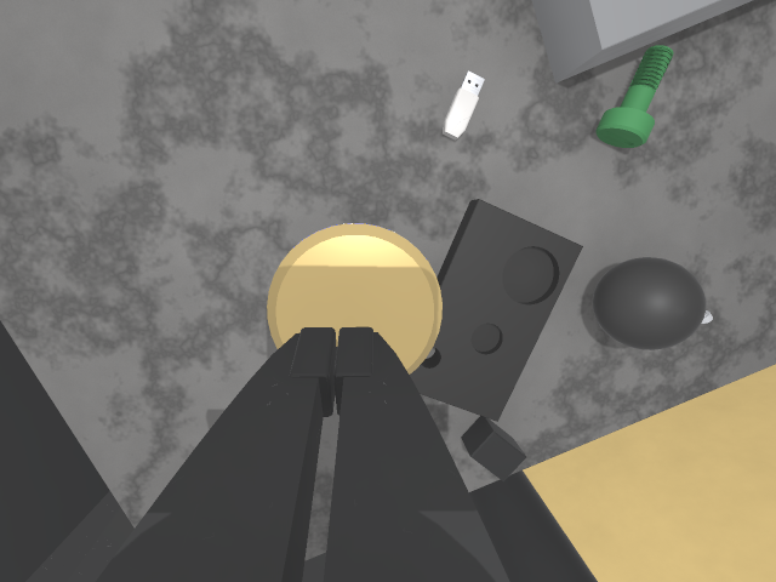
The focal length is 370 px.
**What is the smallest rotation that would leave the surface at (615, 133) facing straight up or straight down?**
90°

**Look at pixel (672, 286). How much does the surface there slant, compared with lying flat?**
34°

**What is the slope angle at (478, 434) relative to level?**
90°

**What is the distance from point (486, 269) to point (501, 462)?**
138 mm

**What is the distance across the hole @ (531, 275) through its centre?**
40 mm

